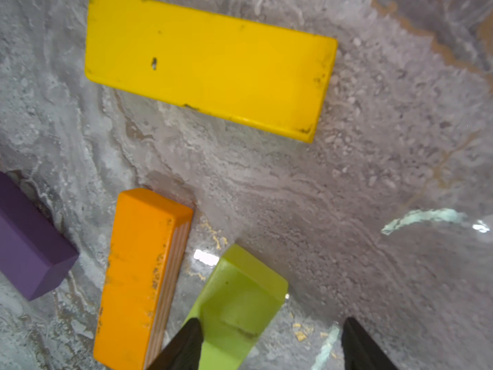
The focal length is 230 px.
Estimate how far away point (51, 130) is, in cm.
11.5
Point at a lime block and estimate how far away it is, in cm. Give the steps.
Pixel: (242, 302)
Endpoints: (195, 301), (255, 343)
Span in the image = sqrt((255 - 195)^2 + (343 - 301)^2) = 73 px
Physical span: about 3.0 cm
Depth = focal length * physical span / span in the image = 230 * 3.0 / 73 = 9.5 cm
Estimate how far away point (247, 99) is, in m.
0.077
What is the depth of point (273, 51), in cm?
7.3
